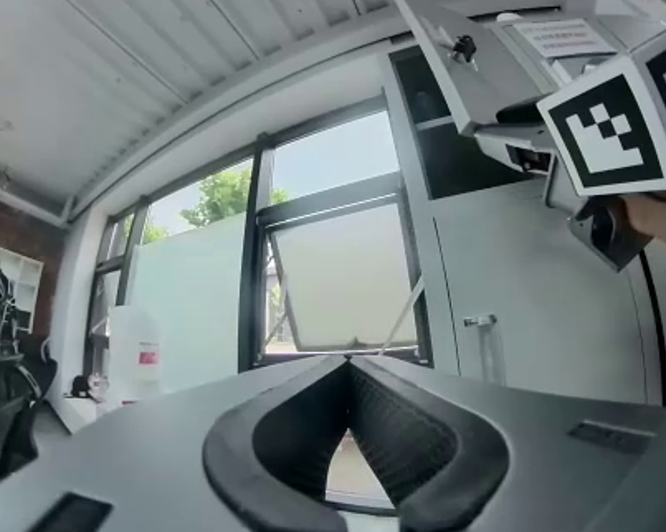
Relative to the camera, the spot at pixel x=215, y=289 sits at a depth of 1.578m.
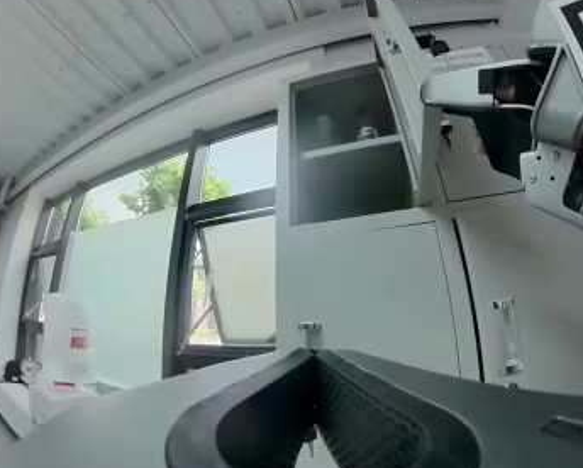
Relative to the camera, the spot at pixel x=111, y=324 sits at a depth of 1.656m.
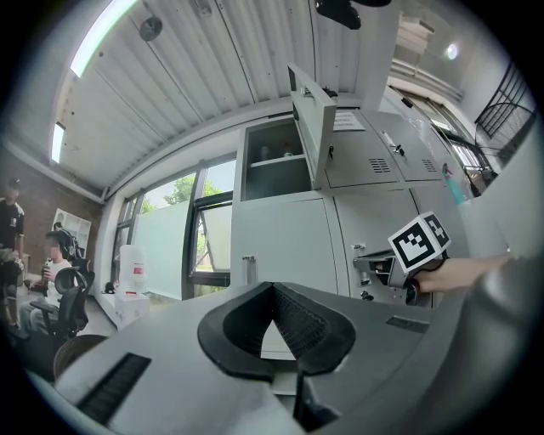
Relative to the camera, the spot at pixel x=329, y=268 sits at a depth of 0.302m.
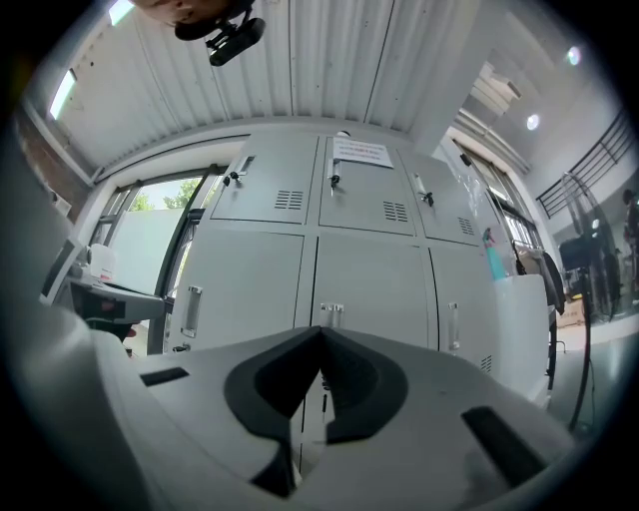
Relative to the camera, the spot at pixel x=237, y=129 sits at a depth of 1.138m.
